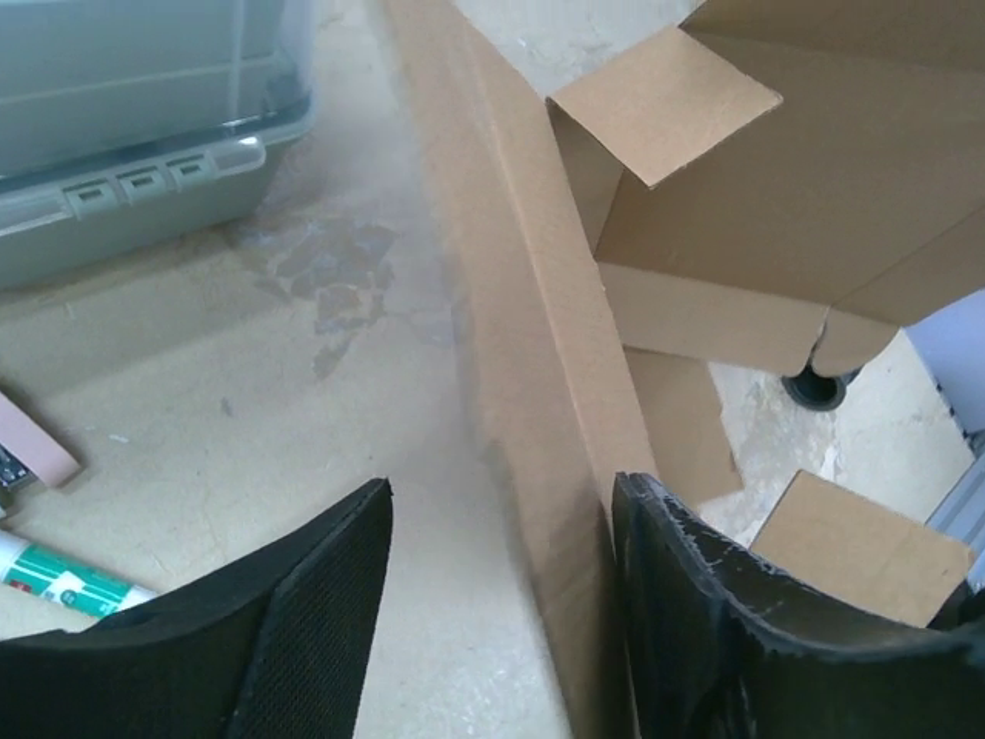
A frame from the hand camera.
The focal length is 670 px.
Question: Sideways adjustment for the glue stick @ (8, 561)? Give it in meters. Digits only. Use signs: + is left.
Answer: 0.233

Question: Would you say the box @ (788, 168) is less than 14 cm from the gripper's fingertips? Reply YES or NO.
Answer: NO

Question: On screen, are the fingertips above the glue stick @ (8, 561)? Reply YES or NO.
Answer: YES

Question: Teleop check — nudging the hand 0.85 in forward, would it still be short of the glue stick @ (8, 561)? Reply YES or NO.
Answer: YES

